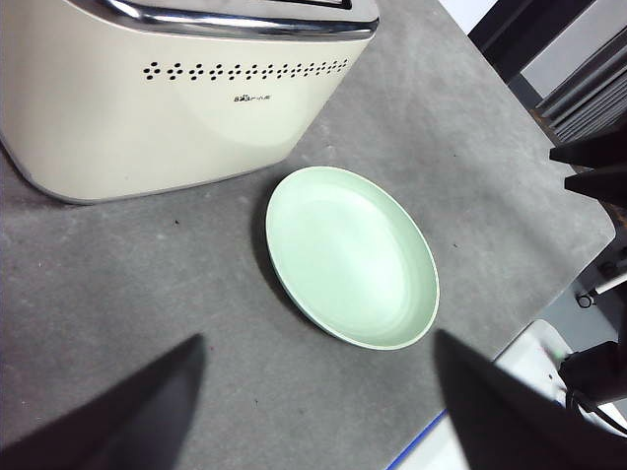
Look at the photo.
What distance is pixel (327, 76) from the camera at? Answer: 13.9 in
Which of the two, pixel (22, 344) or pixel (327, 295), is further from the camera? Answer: pixel (327, 295)
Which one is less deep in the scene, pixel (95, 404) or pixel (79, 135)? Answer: pixel (95, 404)
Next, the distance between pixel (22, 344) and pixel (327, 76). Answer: 11.0 in
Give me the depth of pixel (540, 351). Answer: 21.4 in
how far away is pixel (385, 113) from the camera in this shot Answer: 25.8 in
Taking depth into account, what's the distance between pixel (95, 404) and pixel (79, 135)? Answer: 9.1 in
